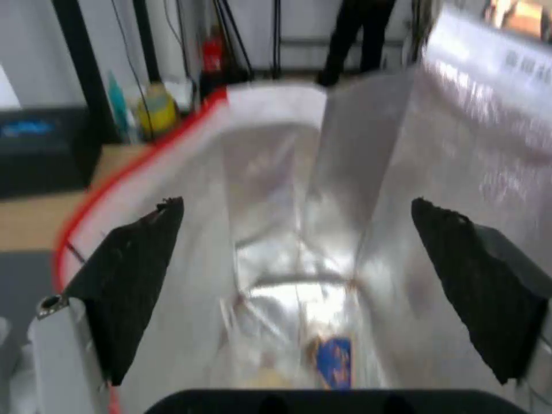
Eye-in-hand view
| point x=446, y=142 depth | 297 millimeters. |
| point x=55, y=326 depth | 63 millimeters. |
| point x=30, y=299 depth | 446 millimeters. |
| point x=223, y=193 depth | 301 millimeters. |
